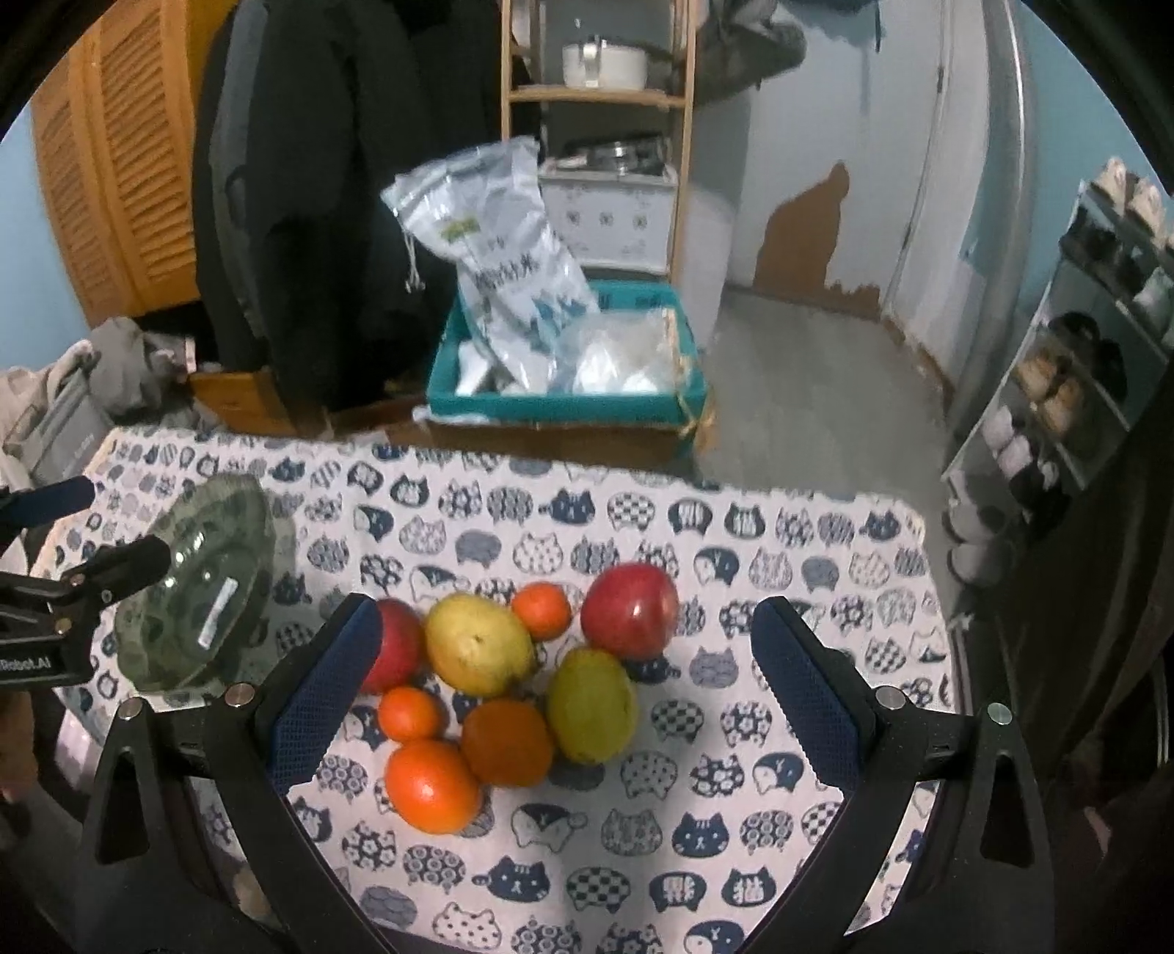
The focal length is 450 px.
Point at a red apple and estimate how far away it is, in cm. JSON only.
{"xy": [629, 607], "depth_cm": 27.9}
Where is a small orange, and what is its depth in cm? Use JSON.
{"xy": [544, 610], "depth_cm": 30.6}
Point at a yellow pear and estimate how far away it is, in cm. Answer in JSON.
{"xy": [478, 647], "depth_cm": 26.5}
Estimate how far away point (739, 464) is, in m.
0.94
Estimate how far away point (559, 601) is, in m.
0.31
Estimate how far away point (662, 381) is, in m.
0.54
